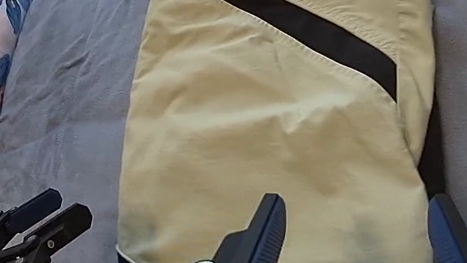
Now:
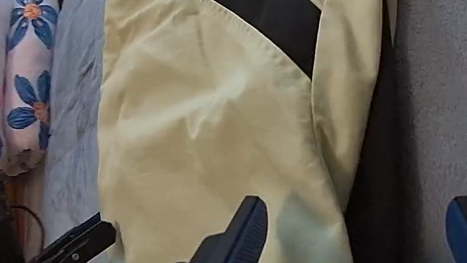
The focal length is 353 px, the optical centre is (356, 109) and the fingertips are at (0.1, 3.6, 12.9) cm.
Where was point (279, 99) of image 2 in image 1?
[381, 111]
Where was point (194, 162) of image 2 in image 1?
[281, 152]
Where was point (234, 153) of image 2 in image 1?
[329, 146]
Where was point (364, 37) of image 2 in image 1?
[424, 85]
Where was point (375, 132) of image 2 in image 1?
[429, 140]
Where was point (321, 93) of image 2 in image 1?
[403, 113]
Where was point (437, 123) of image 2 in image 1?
[459, 142]
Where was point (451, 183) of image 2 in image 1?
out of view
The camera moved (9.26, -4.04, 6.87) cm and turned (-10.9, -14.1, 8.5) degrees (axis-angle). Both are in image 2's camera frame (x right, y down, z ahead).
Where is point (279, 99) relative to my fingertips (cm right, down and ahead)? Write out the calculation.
Match in image 1: (381, 111)
Lens distortion: small
Without the rotation = (381, 111) rotated by (10.9, 14.1, -8.5) degrees = (468, 31)
Parallax in x = 468 − 279 = 189 px
Pixels from centre = 468 − 356 = 112 px
Depth = (focal length × move right − pixels from centre × move ahead) ÷ parallax = (353 × 9.26 − 112 × 6.87) ÷ 189 = (3268.78 − 769.44) ÷ 189 = 2499.34 ÷ 189 = 13.2 cm
Right of the camera = (x − centre x) × depth ÷ focal length = (279 − 356) × 13.2 ÷ 353 = -2.9 cm
Down from the camera = (y − centre y) × depth ÷ focal length = (99 − 109) × 13.2 ÷ 353 = -0.4 cm
From the fingertips = (right, down, depth) − fingertips = (-2.9, -0.4, 13.2) − (0.1, 3.6, 12.9) = (-3.0, -4.0, 0.3) cm
Between the fingers? no
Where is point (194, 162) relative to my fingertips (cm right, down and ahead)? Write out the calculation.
Match in image 1: (281, 152)
Lens distortion: significant, but it mostly cancels in the depth
Without the rotation = (281, 152) rotated by (10.9, 14.1, -8.5) degrees = (371, 88)
Parallax in x = 371 − 194 = 177 px
Pixels from centre = 371 − 356 = 15 px
Depth = (focal length × move right − pixels from centre × move ahead) ÷ parallax = (353 × 9.26 − 15 × 6.87) ÷ 177 = (3268.78 − 103.05) ÷ 177 = 3165.73 ÷ 177 = 17.9 cm
Right of the camera ≈ -9.0 cm
Down from the camera ≈ 2.9 cm
From the fingertips = (right, down, depth) − fingertips = (-9.0, 2.9, 17.9) − (0.1, 3.6, 12.9) = (-9.1, -0.7, 5.0) cm
Between the fingers? no
